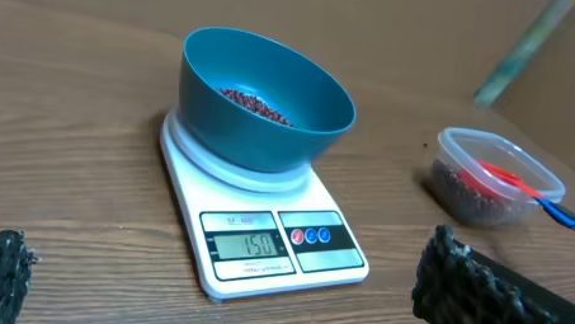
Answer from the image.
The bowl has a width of 134 mm.
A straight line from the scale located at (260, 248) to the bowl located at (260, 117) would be 101 mm long.
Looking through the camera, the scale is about 314 mm away.
